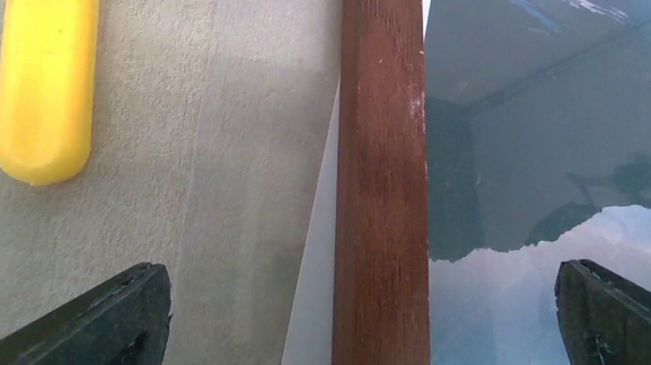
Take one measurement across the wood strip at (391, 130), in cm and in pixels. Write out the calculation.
True size ≈ 2.4 cm
Edges: (340, 130), (423, 130)
Apparent size = 423 - 340 = 83 px
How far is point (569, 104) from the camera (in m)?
0.176
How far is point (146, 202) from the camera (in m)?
0.110
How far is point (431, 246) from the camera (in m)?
0.137
